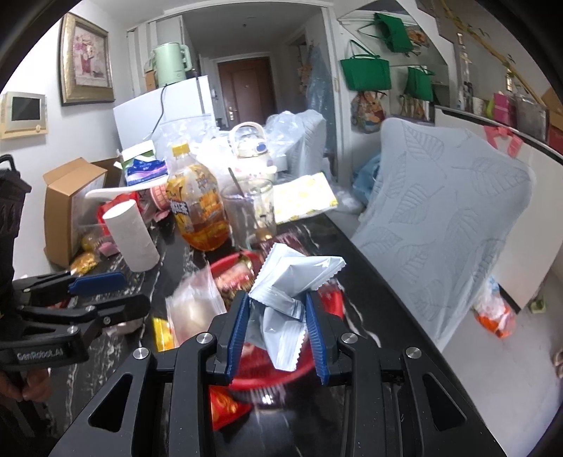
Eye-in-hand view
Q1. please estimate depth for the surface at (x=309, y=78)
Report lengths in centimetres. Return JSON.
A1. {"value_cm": 175.4}

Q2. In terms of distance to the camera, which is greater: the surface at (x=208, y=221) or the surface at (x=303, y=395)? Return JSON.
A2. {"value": "surface at (x=208, y=221)"}

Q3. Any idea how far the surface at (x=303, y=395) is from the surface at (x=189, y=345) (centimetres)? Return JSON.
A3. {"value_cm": 16.7}

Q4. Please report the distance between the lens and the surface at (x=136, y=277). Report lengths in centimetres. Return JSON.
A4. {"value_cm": 35.5}

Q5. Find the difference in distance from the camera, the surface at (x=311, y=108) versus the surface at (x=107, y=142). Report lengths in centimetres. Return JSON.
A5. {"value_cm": 107.0}

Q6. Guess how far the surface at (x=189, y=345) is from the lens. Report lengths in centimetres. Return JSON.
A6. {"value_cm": 7.1}

